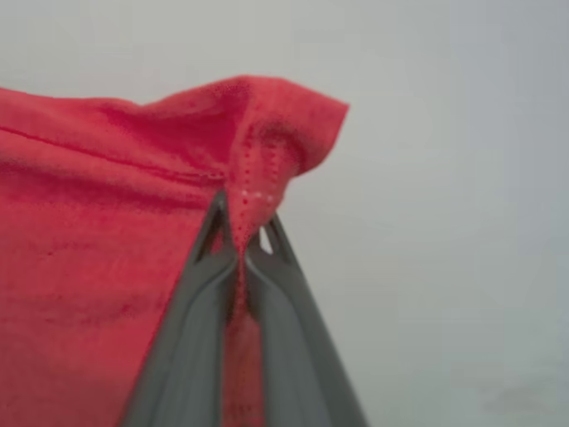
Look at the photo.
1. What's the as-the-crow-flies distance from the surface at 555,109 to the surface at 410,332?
25.9 cm
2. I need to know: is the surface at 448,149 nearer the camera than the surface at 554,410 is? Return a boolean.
True
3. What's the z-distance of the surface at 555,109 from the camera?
37.4 cm
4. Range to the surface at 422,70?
35.9 cm
